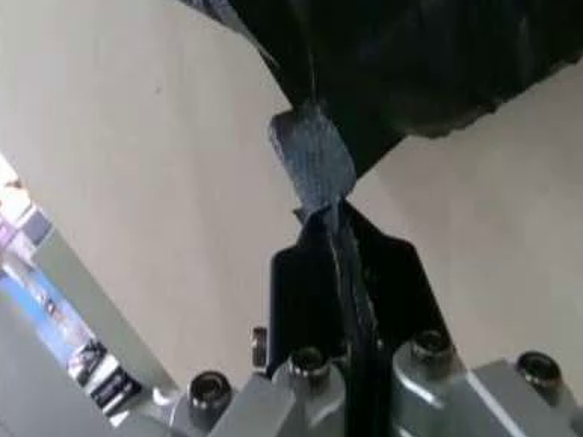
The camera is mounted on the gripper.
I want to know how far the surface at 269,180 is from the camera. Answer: I'd estimate 18.7 in.
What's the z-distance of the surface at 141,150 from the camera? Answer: Somewhere near 20.5 in.
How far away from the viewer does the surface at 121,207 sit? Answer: Looks like 22.8 in.
